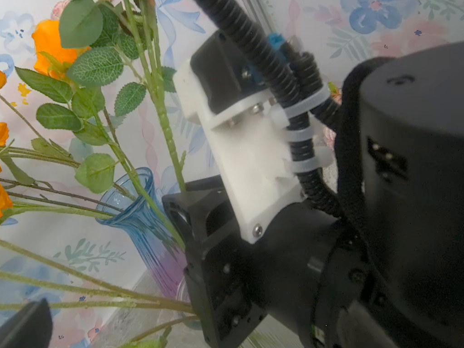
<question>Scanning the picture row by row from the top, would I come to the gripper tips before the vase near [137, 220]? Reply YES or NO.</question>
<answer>NO.</answer>
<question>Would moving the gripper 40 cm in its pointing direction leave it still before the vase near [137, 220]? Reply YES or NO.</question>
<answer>NO</answer>
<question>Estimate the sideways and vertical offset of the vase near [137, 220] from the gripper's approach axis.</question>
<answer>Shift 7.7 cm to the left and 19.6 cm down.</answer>
